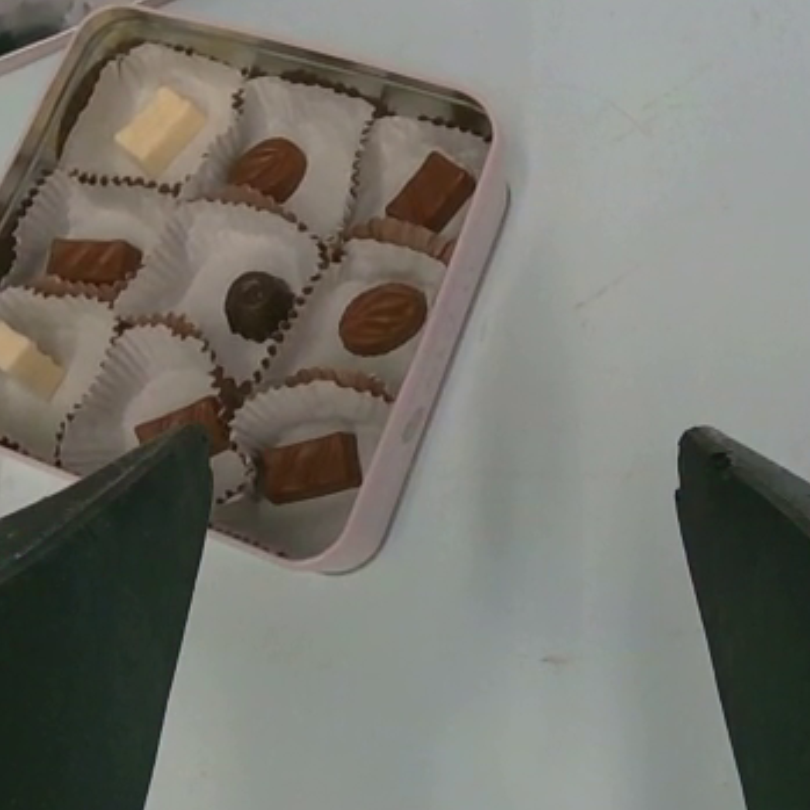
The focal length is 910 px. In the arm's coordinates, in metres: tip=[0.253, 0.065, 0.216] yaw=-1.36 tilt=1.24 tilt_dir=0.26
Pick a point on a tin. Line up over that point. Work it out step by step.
Tin: pixel (444, 337)
Spot straight below the gripper: (516, 570)
Gap right in the picture ~ -0.022 m
Gap up in the picture ~ 0.082 m
Picture right, in the arm's axes = (cos(yaw), sin(yaw)) = (cos(-1.36), sin(-1.36)) = (0.209, -0.978)
Picture up, in the arm's axes = (-sin(yaw), cos(yaw)) = (0.978, 0.209)
Move = gap right * picture right + gap up * picture up = -0.022 * (0.209, -0.978) + 0.082 * (0.978, 0.209) = (0.076, 0.039) m
Goal = tip + move = (0.253, 0.065) + (0.076, 0.039) = (0.329, 0.104) m
Length of the move = sqrt(0.076**2 + 0.039**2) = 0.085 m
Already lined up (within 0.02 m)? 0.085 >= 0.02, so no
